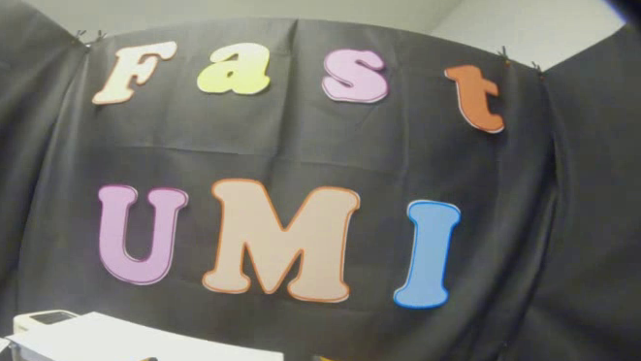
lens-to-pixel (365,287) distance: 72.4 cm.
pixel (7,311)–pixel (31,250) distance: 28.9 cm.
viewer distance to pixel (7,311): 54.0 cm.
pixel (31,250) observed depth: 64.4 cm.
more distant: pixel (382,315) or pixel (245,42): Pixel (245,42).
pixel (34,126) depth from viewpoint: 71.4 cm.
estimated depth of pixel (450,236): 78.2 cm.
distance pixel (450,236) to pixel (365,287): 28.2 cm.
